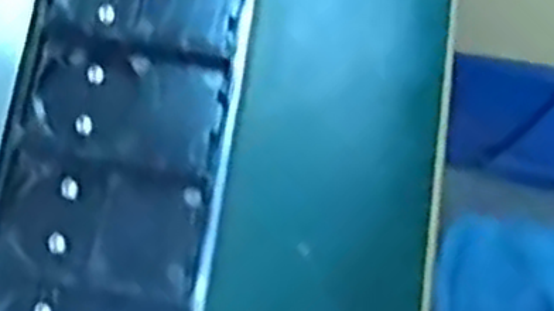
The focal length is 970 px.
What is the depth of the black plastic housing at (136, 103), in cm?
34.9
